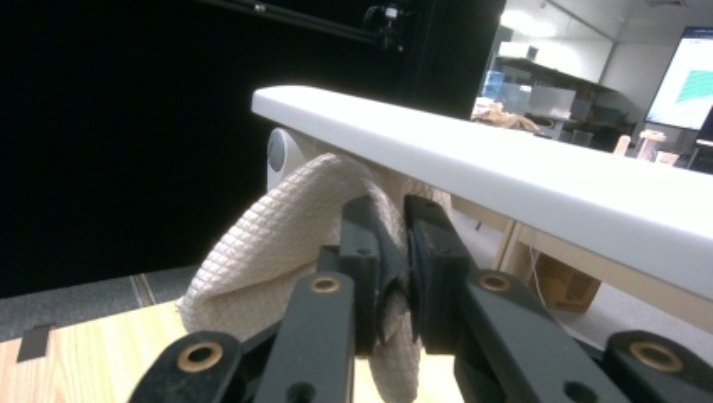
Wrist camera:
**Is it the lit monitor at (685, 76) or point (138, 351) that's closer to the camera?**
point (138, 351)

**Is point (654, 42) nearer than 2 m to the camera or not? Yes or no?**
no

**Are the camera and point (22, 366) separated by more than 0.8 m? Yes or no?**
no

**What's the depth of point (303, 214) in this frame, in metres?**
roughly 0.101 m

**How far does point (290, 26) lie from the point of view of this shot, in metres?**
roughly 1.170 m

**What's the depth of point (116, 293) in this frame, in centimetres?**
roughly 121.4 cm

